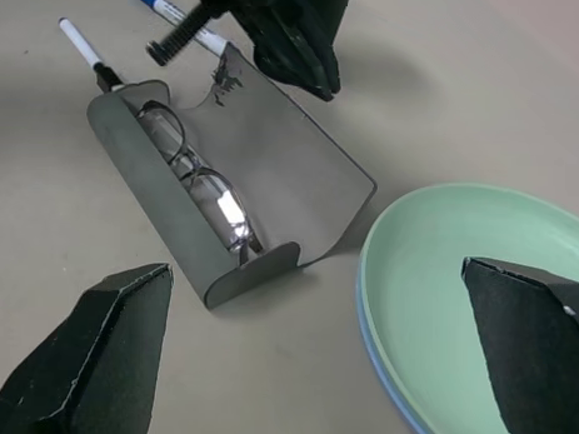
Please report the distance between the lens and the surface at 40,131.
270 mm or so.
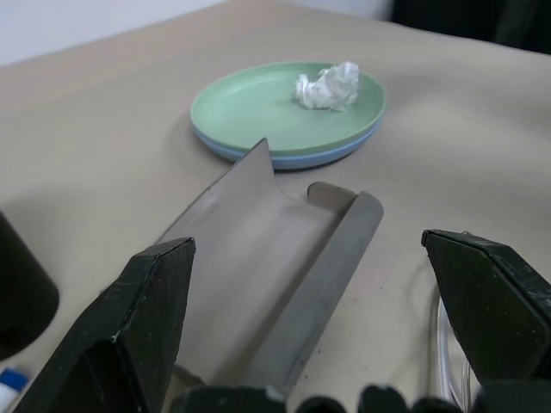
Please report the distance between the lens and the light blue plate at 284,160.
268 mm or so.
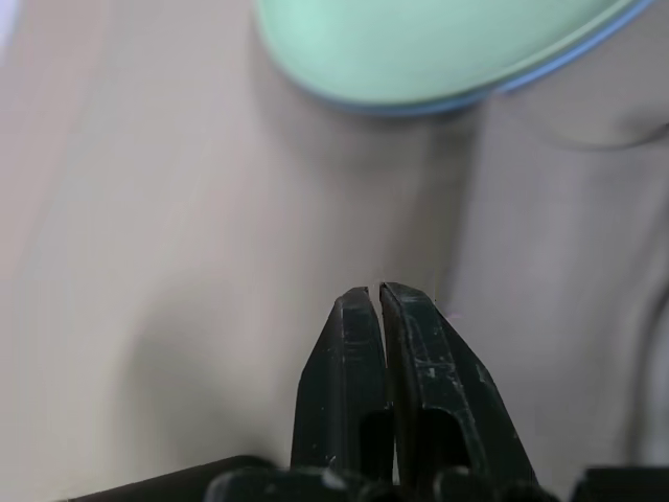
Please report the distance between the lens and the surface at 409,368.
68 mm or so.
